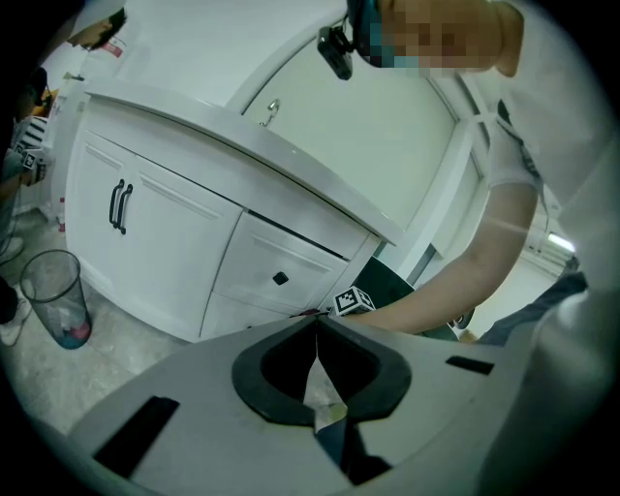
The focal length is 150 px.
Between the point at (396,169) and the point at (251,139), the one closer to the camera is the point at (251,139).
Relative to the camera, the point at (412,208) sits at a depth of 1.15 m.
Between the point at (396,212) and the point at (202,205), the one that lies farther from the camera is the point at (396,212).
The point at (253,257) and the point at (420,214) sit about 1.46 m from each other.
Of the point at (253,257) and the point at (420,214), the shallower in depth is the point at (253,257).
